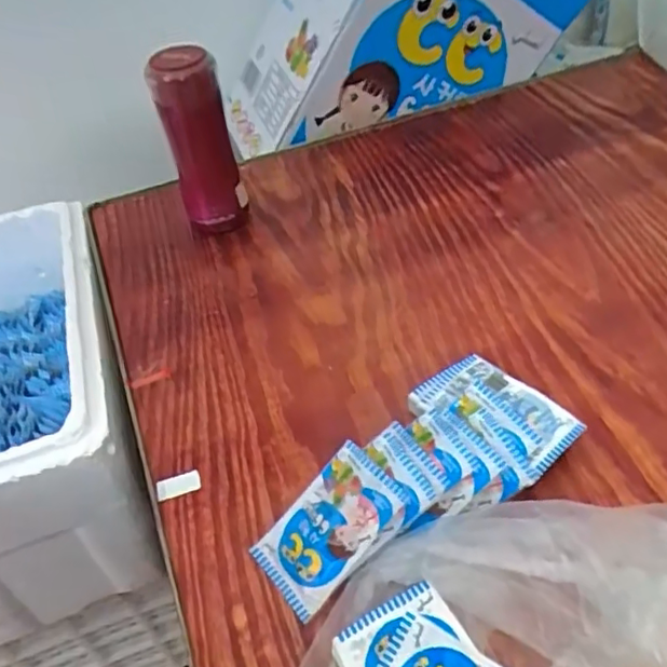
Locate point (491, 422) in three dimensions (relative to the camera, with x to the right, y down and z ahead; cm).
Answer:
(11.3, 6.4, 46.0)

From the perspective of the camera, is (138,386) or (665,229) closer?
(138,386)

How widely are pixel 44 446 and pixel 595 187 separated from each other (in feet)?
1.966

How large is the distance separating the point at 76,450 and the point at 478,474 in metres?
0.301

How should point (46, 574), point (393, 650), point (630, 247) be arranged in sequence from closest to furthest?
point (393, 650) < point (46, 574) < point (630, 247)

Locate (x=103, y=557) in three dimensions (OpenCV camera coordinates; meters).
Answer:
(-0.208, 0.202, 0.579)

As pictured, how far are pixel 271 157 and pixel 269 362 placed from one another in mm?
358

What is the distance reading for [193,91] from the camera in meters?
0.570

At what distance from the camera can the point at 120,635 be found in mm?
789

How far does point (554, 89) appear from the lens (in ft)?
2.929

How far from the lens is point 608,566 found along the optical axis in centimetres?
34.3

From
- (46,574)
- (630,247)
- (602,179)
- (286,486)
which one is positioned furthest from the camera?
(602,179)

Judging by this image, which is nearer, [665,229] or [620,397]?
[620,397]

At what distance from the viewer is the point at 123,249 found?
749mm

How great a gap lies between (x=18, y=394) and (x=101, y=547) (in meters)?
0.227

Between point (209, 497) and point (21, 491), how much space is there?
0.148 m

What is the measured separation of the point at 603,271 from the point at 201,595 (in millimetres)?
453

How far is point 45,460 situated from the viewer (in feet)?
1.603

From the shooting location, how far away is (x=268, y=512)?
465 mm

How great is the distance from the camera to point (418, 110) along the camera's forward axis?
0.892 metres

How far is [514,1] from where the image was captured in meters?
0.848

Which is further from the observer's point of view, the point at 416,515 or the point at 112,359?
the point at 112,359

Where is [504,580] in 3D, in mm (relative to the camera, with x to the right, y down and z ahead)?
(101, 146, 380)
